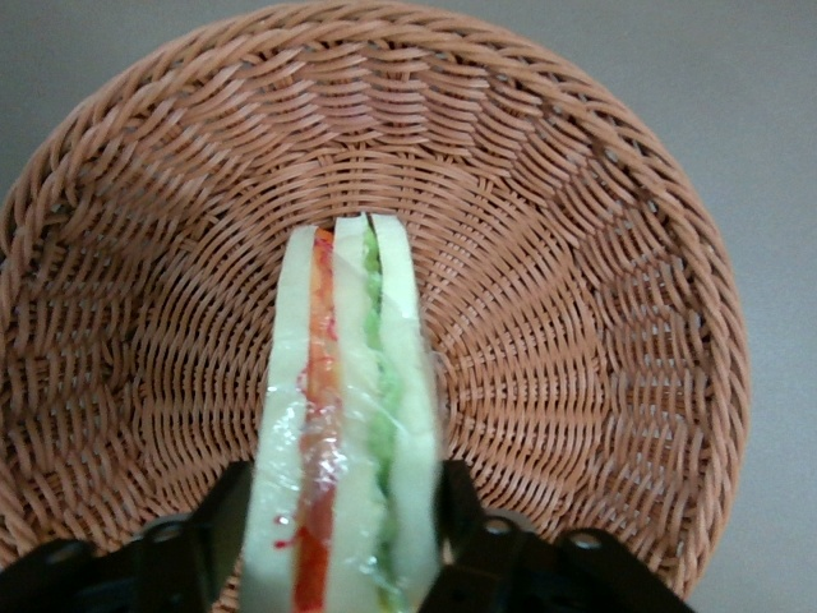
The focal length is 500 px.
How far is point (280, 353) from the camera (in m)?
0.158
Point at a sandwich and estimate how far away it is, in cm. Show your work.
Position in the image: (345, 383)
Opposite edges: (263, 412), (438, 414)
Size in pixels = √((438 − 263)² + (414 − 412)²) = 175 px
Actual size ≈ 5.4 cm
Depth = focal length × actual size / size in pixels = 500 × 5.4 / 175 = 15.4 cm
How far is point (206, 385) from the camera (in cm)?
22.0
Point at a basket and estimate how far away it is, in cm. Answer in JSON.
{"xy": [575, 321], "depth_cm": 21.8}
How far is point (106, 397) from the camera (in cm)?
21.6
